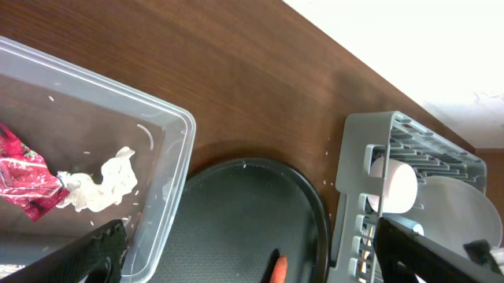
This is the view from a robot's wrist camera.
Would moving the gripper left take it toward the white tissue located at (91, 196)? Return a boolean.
True
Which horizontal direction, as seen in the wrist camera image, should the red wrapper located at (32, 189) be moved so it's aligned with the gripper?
Right
